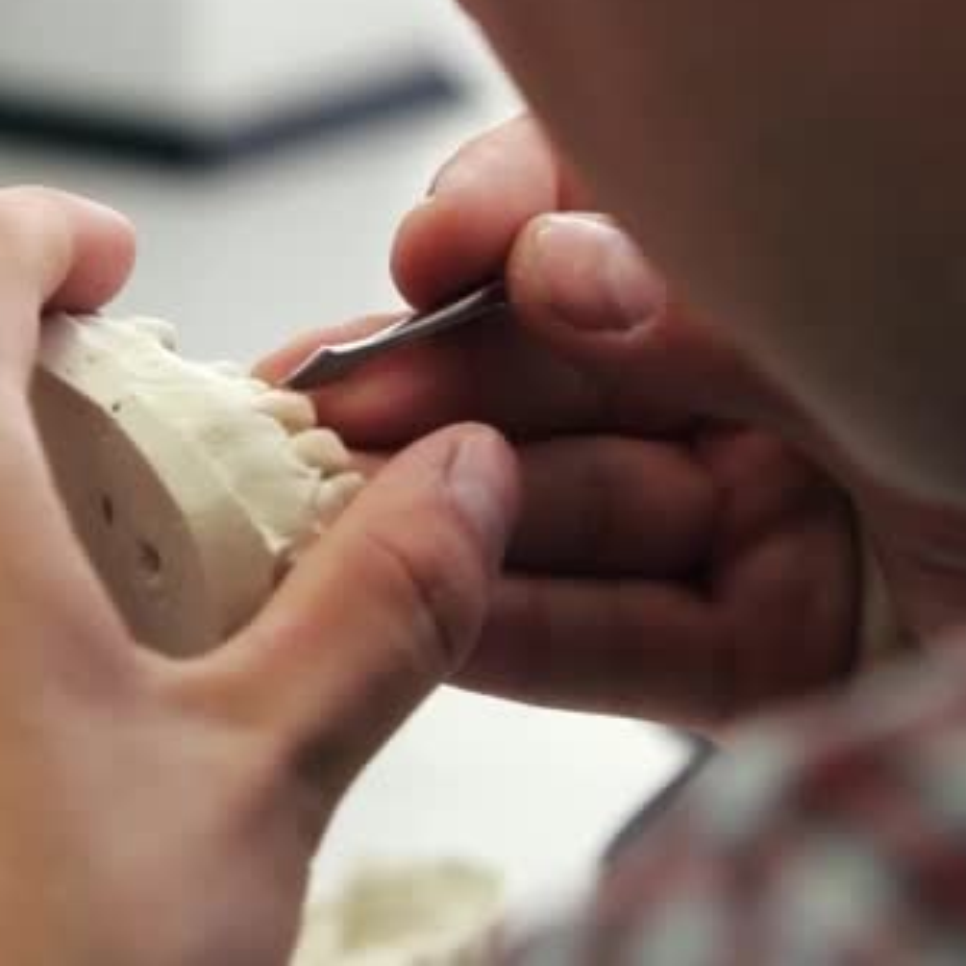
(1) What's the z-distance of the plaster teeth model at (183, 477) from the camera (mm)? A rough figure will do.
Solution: 526
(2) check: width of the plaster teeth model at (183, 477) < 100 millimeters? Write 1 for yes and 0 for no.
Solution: 1
